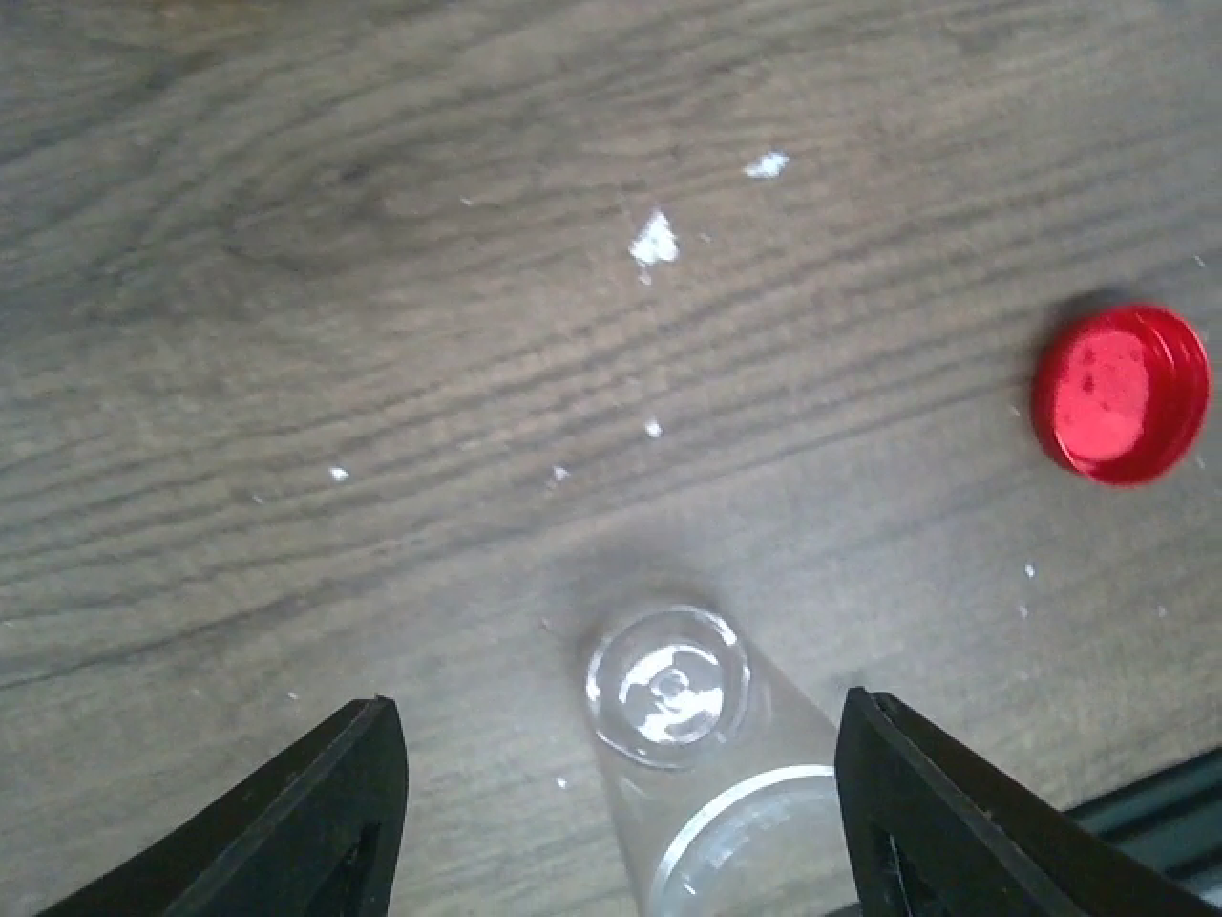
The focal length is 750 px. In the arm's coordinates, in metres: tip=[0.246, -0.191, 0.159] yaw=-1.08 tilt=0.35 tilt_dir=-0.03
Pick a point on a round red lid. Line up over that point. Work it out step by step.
Round red lid: at (1121, 377)
Spot straight below the gripper: (538, 514)
Offset right in the image ≈ 0.215 m
Offset up in the image ≈ 0.040 m
Image right, in the arm's axes = (cos(yaw), sin(yaw)) = (cos(-1.08), sin(-1.08)) = (0.471, -0.882)
Image up, in the arm's axes = (-sin(yaw), cos(yaw)) = (0.882, 0.471)
Move = offset right × image right + offset up × image up = 0.215 × (0.471, -0.882) + 0.040 × (0.882, 0.471) = (0.137, -0.171) m
New position = tip + move = (0.246, -0.191) + (0.137, -0.171) = (0.383, -0.362) m
Distance to move = √(0.137² + (-0.171)²) = 0.219 m
Lined up before the move (within 0.02 m)? 0.219 ≥ 0.02, so no
